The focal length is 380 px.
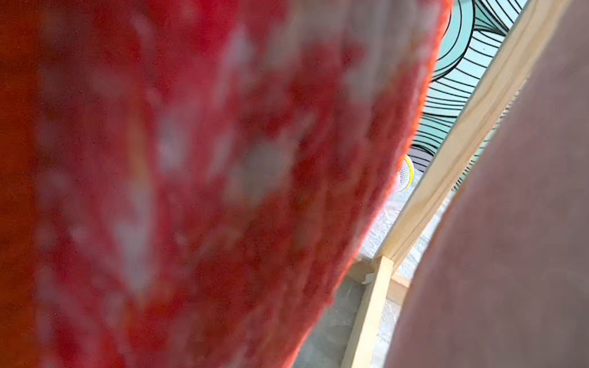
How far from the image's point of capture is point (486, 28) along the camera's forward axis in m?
0.569

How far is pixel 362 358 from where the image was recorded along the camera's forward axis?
0.235 metres

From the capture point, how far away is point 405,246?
0.317 metres

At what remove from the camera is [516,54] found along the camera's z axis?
223 millimetres

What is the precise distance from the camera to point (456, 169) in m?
0.271

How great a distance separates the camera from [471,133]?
0.254m
